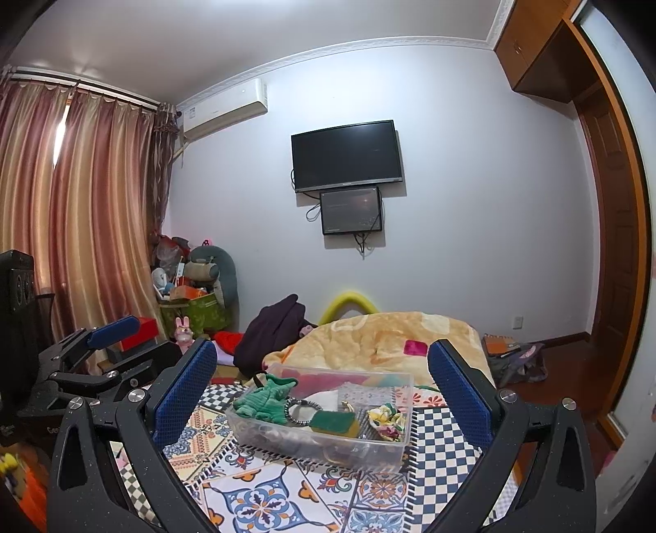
Say the depth of the spot at pixel (x=304, y=416). I need it in m. Tell me briefly.
Roughly 0.33 meters from the viewpoint.

Estimate the extra distance from the camera to the spot at pixel (x=261, y=242) compared with the spot at pixel (x=193, y=324). I need it in m. Tell me briefly.
Around 0.29 meters, I think.

Is the spot at pixel (x=151, y=304) more remote from the camera than the spot at pixel (x=309, y=410)?
Yes

From where this photo was taken, how far away is the spot at pixel (x=376, y=221) in m? Tell me briefly.
1.56 meters from the camera.

What's the as-the-crow-flies distance from the spot at pixel (x=193, y=324) to the spot at pixel (x=261, y=242) in m? Tell me briefly.
I get 0.79 meters.

please estimate depth for the spot at pixel (x=451, y=251)
I need it in m. Tell me briefly.
It's 1.52 meters away.

how far is the spot at pixel (x=376, y=221) from the spot at pixel (x=451, y=251) in real life
I need it in m. Tell me briefly.
The distance is about 0.54 meters.

